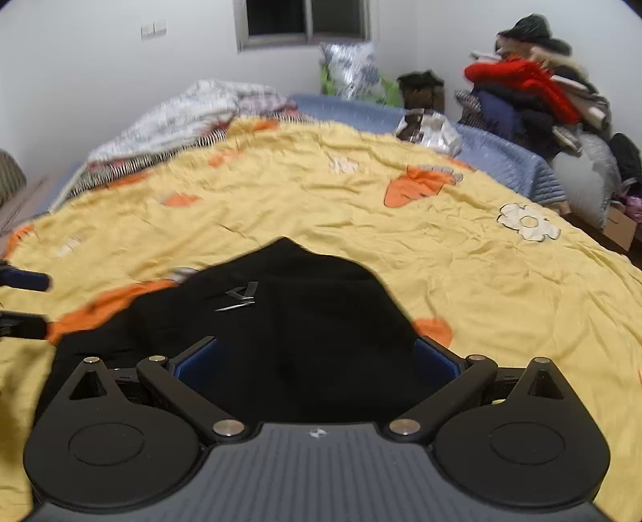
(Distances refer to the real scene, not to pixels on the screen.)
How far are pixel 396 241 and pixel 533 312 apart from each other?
16.9 cm

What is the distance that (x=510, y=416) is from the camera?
0.053 m

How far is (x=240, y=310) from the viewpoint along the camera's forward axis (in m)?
0.245

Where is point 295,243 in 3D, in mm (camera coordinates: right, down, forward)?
(-23, -26, 308)

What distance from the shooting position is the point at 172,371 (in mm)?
82

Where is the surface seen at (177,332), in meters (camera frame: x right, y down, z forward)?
(-0.115, 0.052, 0.223)

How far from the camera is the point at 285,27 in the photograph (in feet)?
5.536

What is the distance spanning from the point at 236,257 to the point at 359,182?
0.236 metres

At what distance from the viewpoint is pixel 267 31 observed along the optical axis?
65.09 inches

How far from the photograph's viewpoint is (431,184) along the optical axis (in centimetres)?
44.1

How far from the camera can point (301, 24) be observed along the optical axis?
5.642 ft

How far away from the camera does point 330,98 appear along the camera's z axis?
1.182m

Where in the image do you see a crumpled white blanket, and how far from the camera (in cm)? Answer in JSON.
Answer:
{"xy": [193, 109], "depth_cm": 92.6}

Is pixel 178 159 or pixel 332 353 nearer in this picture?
pixel 332 353

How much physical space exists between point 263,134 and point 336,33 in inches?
78.00

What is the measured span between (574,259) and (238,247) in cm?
42.5

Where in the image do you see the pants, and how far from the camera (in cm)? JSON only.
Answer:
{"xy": [301, 321], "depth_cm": 21.4}

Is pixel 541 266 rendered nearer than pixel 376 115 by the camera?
Yes

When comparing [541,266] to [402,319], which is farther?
[541,266]
